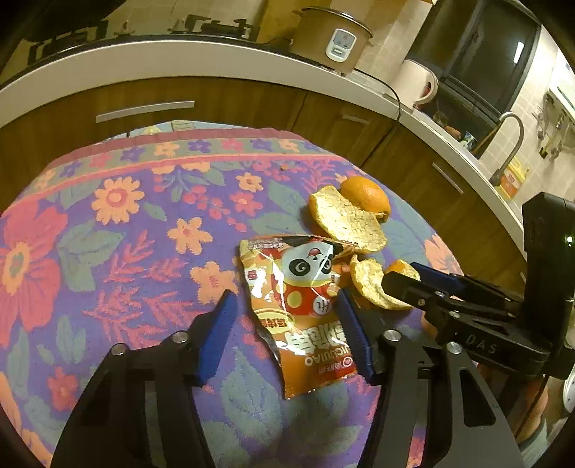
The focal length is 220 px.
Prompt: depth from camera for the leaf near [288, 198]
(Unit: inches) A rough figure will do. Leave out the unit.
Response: 8

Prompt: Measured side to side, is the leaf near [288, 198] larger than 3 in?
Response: no

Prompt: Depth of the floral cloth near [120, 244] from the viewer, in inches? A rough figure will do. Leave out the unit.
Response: 5

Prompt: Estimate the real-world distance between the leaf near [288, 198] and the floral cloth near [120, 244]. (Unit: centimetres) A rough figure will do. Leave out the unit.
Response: 15

